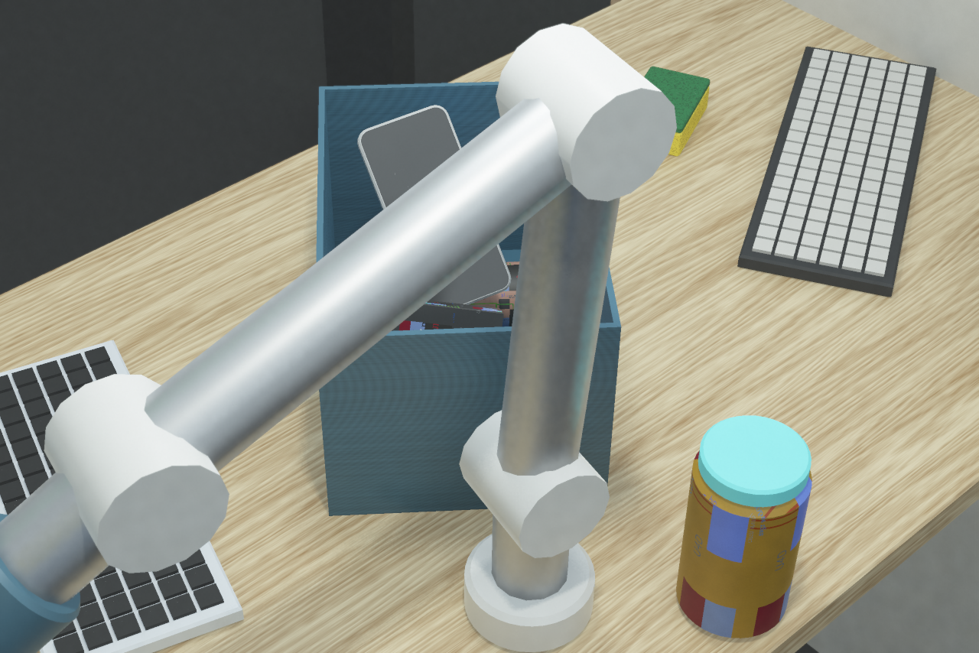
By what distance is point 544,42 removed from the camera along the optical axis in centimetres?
84.4

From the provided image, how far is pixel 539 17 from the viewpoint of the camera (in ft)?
11.349

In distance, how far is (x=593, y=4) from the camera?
3501mm

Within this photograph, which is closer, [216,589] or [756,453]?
[756,453]

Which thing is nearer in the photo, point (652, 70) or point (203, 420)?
point (203, 420)

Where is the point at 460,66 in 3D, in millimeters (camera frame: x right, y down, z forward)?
(-59, -534, 3308)

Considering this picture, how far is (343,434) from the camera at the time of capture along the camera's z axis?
110.5 centimetres

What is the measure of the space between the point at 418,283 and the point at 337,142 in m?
0.522

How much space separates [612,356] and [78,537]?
1.386 ft

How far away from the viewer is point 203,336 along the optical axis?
1.302 meters

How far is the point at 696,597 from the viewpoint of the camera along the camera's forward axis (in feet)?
3.493

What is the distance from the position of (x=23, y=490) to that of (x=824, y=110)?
32.25 inches

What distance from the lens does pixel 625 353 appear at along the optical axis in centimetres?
129.2

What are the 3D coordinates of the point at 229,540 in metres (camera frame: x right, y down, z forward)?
(-0.183, 0.151, 1.139)

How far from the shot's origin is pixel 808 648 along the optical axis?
220.0cm

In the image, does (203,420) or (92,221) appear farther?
(92,221)

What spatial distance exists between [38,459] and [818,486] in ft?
1.867
